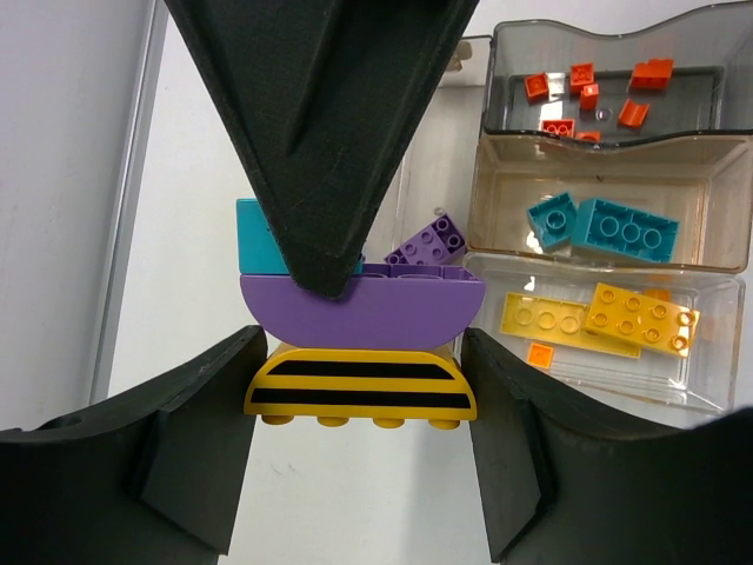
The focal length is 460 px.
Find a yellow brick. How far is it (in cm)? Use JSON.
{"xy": [624, 314], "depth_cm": 29.9}
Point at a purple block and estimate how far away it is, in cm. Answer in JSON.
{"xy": [395, 306], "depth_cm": 11.8}
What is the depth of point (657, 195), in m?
0.328
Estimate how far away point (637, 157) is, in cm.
31.2
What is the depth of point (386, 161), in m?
0.095
